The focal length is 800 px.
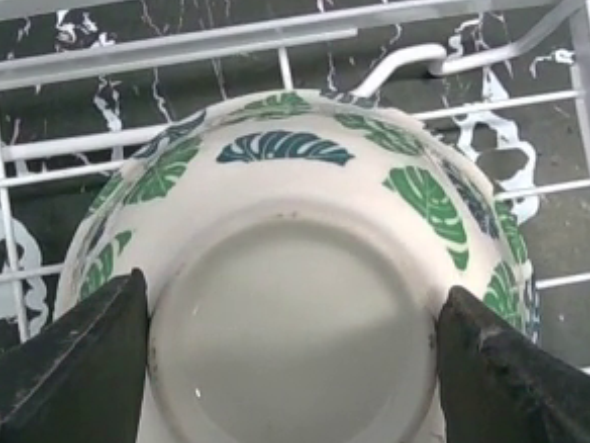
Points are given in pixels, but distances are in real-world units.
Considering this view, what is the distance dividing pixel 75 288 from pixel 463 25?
171mm

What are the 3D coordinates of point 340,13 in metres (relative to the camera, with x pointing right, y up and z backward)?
(0.012, 0.057, -0.214)

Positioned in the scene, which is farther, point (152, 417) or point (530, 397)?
point (152, 417)

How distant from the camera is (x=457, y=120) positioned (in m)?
0.269

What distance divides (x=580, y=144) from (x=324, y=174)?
0.502 feet

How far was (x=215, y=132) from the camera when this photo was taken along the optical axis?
0.159m

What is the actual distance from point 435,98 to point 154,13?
0.100 metres

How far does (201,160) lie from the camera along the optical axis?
154mm

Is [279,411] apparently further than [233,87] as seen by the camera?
No

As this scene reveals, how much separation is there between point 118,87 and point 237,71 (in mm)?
41

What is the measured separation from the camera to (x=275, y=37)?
0.728 ft

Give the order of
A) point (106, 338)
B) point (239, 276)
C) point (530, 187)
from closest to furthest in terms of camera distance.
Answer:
1. point (106, 338)
2. point (239, 276)
3. point (530, 187)

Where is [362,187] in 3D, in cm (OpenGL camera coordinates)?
(1.3, 0.7, -14.9)

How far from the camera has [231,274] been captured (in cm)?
14.5

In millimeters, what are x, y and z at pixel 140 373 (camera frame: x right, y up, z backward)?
(-26, -26, -136)

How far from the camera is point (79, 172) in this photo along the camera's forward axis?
225 millimetres

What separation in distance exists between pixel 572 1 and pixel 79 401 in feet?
0.576

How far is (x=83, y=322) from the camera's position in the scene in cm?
11.9

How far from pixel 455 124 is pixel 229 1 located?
0.088 m

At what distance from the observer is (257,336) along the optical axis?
14.5cm

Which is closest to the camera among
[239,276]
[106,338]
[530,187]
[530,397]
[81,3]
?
[530,397]

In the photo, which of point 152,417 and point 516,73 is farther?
point 516,73

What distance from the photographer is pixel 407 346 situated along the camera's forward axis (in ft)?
0.476
